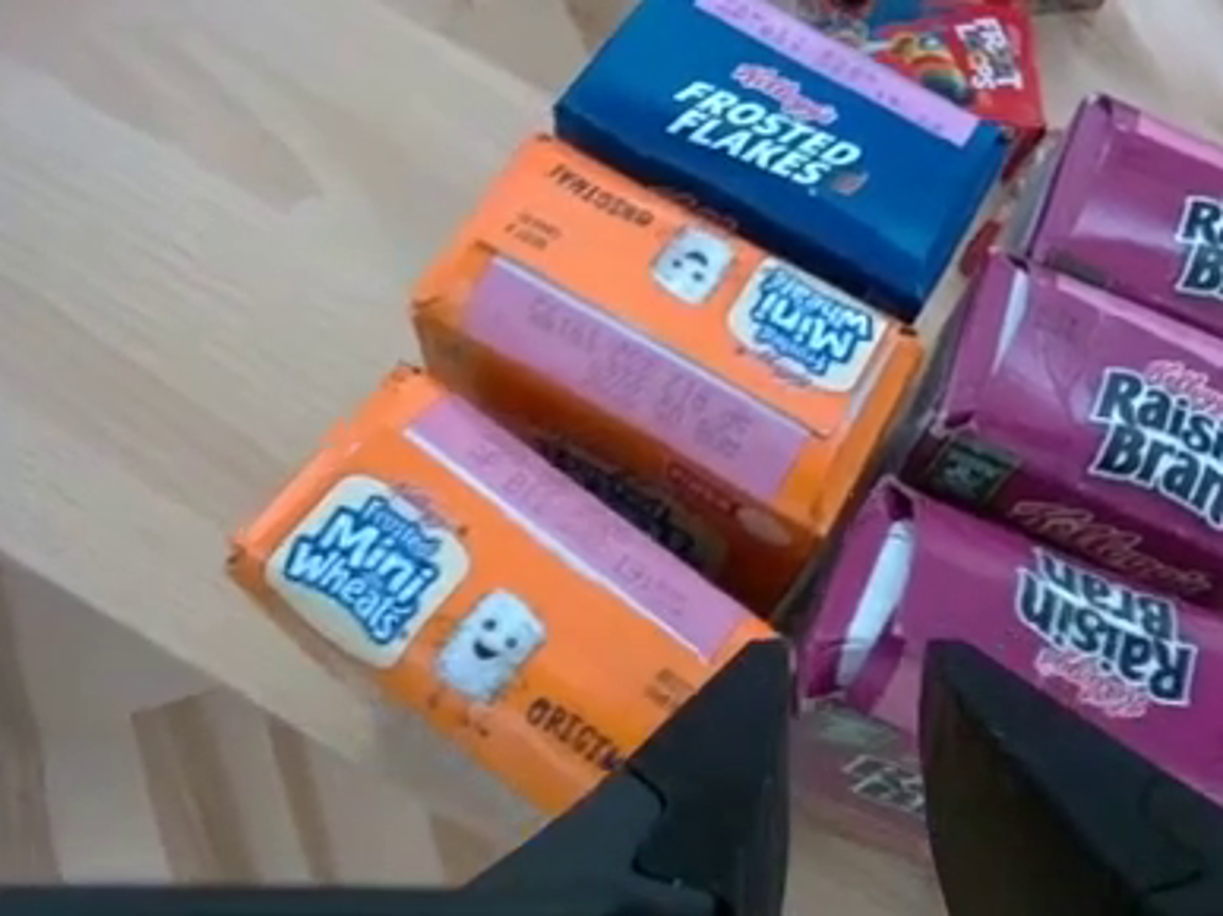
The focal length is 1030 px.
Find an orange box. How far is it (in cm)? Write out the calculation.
Location: (703, 377)
Edge pixels: (472, 216), (857, 487)
Size in pixels = sqrt((857 - 472)^2 + (487 - 216)^2) = 471 px
Physical size ≈ 7.3 cm
Distance = focal length * physical size / size in pixels = 1030 * 7.3 / 471 = 16.0 cm
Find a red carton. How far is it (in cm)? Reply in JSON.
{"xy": [949, 42], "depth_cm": 48.5}
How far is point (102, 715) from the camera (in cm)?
37.1
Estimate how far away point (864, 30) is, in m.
0.494
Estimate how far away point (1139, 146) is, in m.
0.187
